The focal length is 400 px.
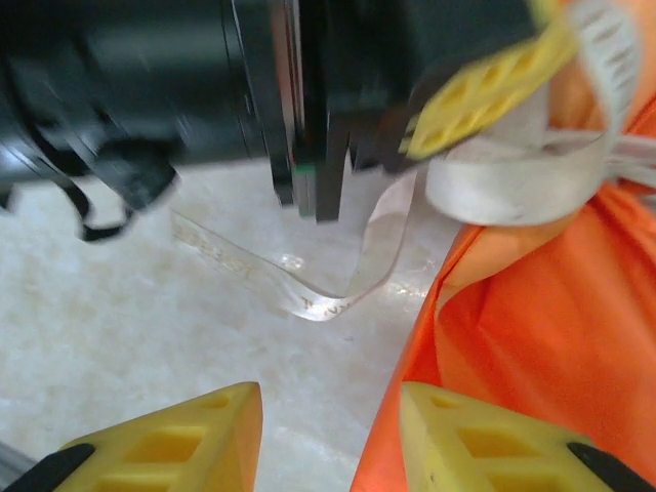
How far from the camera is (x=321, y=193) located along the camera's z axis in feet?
0.43

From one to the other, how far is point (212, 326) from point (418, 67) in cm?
25.6

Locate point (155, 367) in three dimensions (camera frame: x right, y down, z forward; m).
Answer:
(-0.137, 0.093, 0.317)

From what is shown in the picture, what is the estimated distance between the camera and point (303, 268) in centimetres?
28.2

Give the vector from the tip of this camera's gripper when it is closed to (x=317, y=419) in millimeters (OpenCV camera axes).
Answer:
(-8, 77, 174)

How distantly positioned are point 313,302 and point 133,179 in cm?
18.2

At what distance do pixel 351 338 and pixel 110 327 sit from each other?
21.2cm

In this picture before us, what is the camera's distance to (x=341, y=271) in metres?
0.27

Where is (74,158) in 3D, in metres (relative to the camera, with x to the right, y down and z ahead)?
(-0.068, -0.025, 0.107)

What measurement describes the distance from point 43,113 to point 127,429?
0.08 meters

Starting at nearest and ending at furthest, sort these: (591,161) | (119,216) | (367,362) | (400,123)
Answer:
1. (400,123)
2. (591,161)
3. (367,362)
4. (119,216)

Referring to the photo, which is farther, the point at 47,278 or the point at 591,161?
the point at 47,278

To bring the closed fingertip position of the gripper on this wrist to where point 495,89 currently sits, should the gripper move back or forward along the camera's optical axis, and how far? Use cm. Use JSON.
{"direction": "forward", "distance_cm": 2.0}

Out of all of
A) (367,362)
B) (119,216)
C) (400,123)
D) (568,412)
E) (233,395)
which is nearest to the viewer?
(233,395)

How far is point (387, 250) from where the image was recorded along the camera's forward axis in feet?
0.86

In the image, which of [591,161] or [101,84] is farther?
[591,161]

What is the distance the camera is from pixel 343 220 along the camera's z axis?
0.28m

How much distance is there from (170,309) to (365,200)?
0.18 m

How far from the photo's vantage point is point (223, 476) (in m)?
0.06

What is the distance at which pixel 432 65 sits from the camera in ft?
0.30

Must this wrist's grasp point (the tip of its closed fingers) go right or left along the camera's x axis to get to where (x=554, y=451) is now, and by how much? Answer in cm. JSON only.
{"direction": "right", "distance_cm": 3.4}

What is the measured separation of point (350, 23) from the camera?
0.10 meters

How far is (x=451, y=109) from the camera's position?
111mm

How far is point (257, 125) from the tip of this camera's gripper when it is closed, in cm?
7.0

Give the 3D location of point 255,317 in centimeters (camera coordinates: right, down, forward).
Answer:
(-5.2, 4.8, 29.1)

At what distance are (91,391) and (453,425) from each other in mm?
359

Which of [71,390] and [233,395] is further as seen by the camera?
[71,390]
